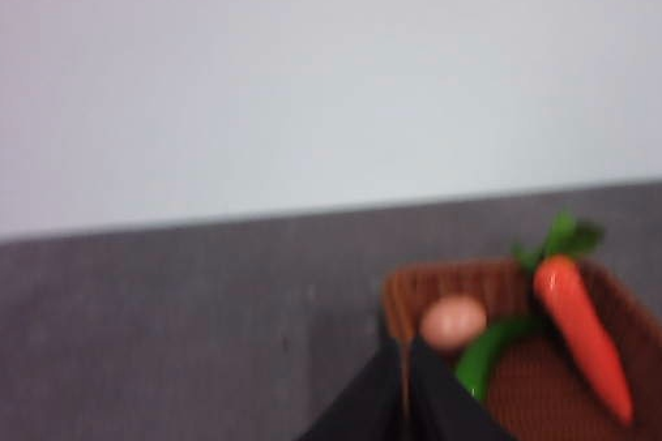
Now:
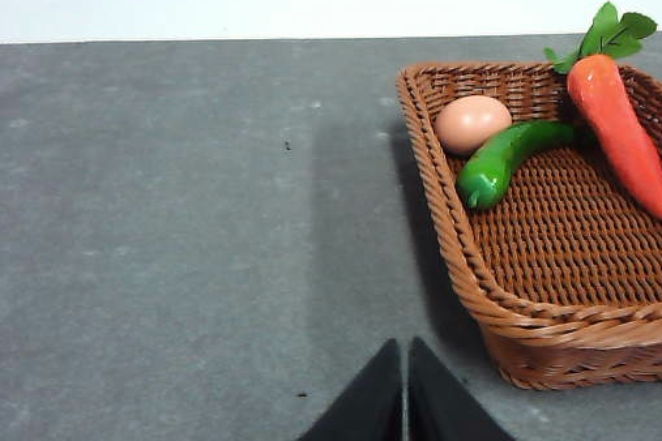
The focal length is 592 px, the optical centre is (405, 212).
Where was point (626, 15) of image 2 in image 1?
[579, 224]
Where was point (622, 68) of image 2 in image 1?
[581, 265]
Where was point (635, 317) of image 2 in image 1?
out of view
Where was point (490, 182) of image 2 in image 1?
hidden
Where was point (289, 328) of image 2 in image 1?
out of view
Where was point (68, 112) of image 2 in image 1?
[84, 318]
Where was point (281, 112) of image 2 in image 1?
[279, 304]
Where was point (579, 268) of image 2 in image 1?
out of view
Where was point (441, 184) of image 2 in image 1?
hidden
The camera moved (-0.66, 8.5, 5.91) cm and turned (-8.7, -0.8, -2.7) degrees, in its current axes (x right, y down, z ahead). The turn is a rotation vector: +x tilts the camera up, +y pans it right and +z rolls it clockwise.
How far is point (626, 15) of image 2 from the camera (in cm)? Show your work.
In image 1: (579, 224)
Lens distortion: small
Corrected for the turn = (579, 224) rotated by (8.7, 0.8, 2.7) degrees = (591, 142)
Parallax in y = 142 - 15 = 127 px
Pixels from centre = 142 - 212 = -70 px
Depth = (focal length · move down - pixels from centre · move ahead) / parallax = (592 · 8.5 - (-70) · 5.91) / 127 = (5032 - (-413.7)) / 127 = 5445.7 / 127 = 42.9 cm
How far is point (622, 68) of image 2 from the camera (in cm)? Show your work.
In image 1: (581, 265)
Lens distortion: small
Corrected for the turn = (581, 265) rotated by (8.7, 0.8, 2.7) degrees = (589, 183)
Parallax in y = 183 - 68 = 115 px
Pixels from centre = 183 - 212 = -29 px
Depth = (focal length · move down - pixels from centre · move ahead) / parallax = (592 · 8.5 - (-29) · 5.91) / 115 = (5032 - (-171.39)) / 115 = 5203.39 / 115 = 45.2 cm
